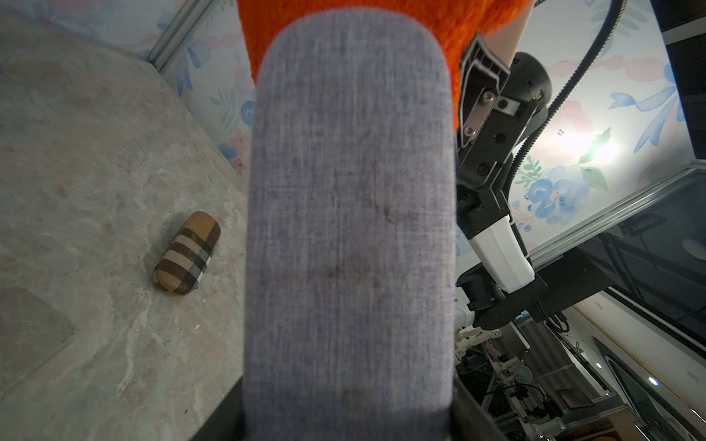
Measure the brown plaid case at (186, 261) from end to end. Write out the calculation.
Physical size ~ 14.3 cm
Edge pixels: (167, 290), (214, 219)
Size in the image = sqrt((214 - 167)**2 + (290 - 219)**2) = 85 px
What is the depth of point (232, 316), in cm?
42.3
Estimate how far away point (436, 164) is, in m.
0.060
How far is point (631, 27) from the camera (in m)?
0.537
